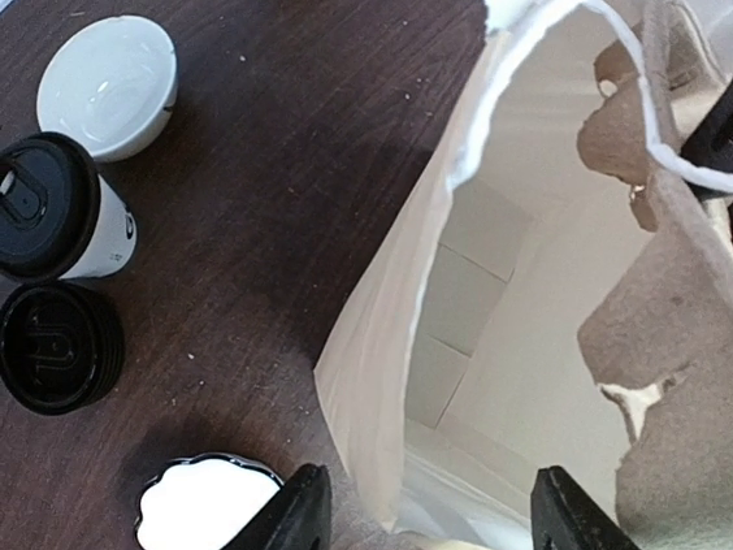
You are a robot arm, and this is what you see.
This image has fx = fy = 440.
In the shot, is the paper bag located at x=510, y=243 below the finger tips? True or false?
False

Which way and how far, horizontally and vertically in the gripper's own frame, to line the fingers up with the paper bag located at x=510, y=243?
Right: 6.6 cm, then down: 4.9 cm

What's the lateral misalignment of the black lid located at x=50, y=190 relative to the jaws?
Left: 20.6 cm

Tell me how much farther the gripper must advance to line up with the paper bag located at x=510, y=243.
Approximately 27.8 cm

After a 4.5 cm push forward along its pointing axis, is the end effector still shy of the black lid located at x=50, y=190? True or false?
True

